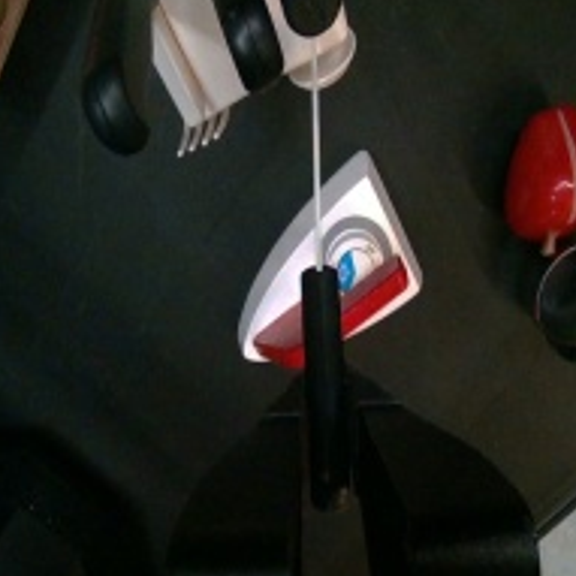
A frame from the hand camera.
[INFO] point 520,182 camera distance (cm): 27
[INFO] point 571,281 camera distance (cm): 31
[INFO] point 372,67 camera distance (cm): 28
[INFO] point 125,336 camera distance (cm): 34
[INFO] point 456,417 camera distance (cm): 35
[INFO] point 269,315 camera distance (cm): 30
